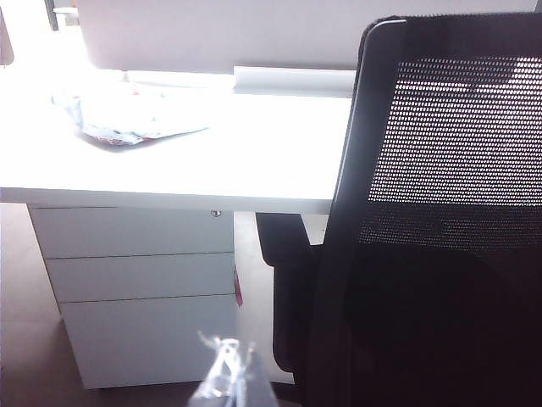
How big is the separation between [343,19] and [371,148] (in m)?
0.82

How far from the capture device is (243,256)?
175.4 centimetres

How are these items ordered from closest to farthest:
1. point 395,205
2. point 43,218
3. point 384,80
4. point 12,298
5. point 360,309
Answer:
point 384,80
point 395,205
point 360,309
point 43,218
point 12,298

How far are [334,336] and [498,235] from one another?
26.9cm

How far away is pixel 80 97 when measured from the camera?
748 millimetres

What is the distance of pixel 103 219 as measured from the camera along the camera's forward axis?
85.6 cm

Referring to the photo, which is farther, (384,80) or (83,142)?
(83,142)

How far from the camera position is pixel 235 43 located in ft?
3.64

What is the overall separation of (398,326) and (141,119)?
574 millimetres

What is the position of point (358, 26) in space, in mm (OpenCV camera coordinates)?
(225, -498, 1082)

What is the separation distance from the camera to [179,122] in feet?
2.49

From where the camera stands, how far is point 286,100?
1.05 m

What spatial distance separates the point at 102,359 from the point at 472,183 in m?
1.05

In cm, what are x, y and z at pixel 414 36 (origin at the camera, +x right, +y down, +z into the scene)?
(11.6, -14.3, 32.9)

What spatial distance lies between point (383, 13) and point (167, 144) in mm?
740

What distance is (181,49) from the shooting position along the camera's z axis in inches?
44.22

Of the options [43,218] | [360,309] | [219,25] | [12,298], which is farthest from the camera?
[12,298]

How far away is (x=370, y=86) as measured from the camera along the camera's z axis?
361mm

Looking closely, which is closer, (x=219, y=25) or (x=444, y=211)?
(x=444, y=211)

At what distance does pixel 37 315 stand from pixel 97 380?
45.5 cm

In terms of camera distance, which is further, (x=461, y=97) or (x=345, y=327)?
(x=345, y=327)

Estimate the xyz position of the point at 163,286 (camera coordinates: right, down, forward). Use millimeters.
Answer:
(-285, 203, 960)

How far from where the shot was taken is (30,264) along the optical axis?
1.64 meters
